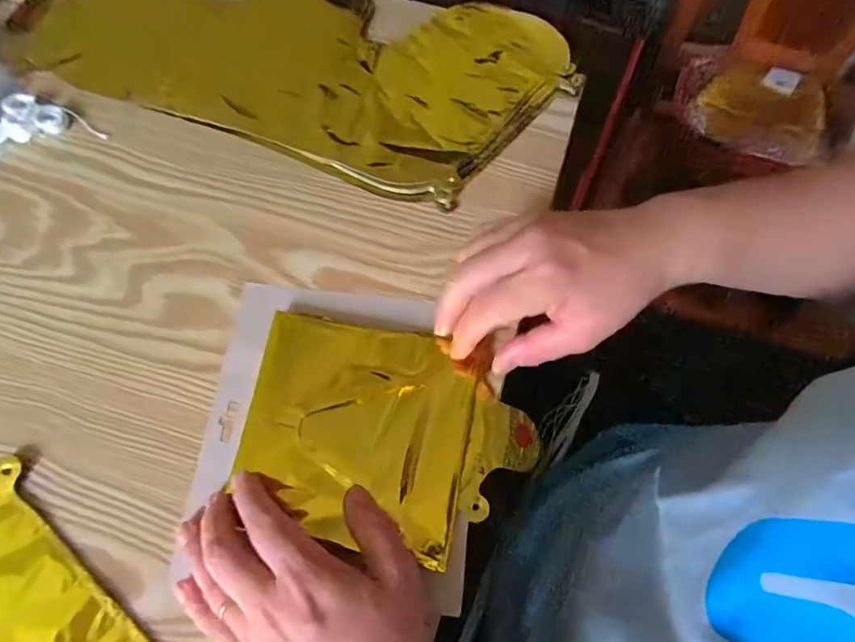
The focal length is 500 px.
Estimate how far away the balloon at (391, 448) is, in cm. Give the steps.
Edges: (252, 391), (533, 468)
True size ~ 17.9 cm
Size in pixels = sqrt((533 - 252)**2 + (468 - 391)**2) = 291 px
Depth = focal length * true size / size in pixels = 500 * 17.9 / 291 = 30.8 cm
